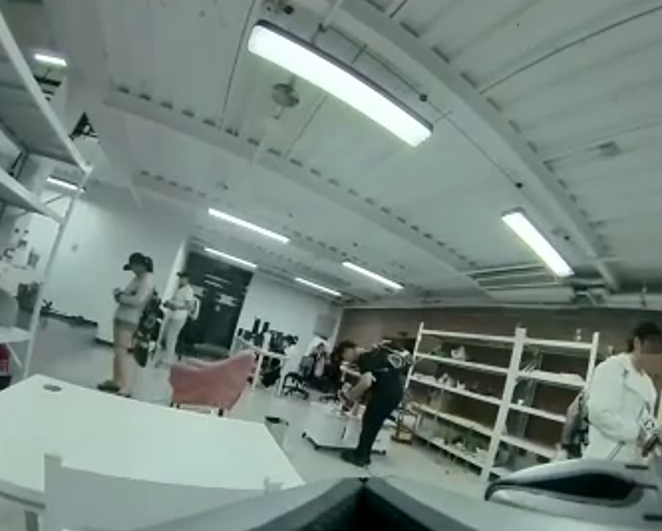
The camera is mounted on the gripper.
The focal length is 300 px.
Between the tabletop @ (96, 432) and the surface at (358, 146), the greater distance from the camera belongs to the surface at (358, 146).
Of the surface at (567, 366) and the surface at (90, 297), the more distant from the viewpoint is the surface at (90, 297).
From the lens, the surface at (223, 293) is about 5.09 meters away.
Measured from the camera, the surface at (609, 215) is 2.18 meters away.
Checking the surface at (259, 156) against the surface at (255, 275), the farther from the camera turns out to be the surface at (255, 275).
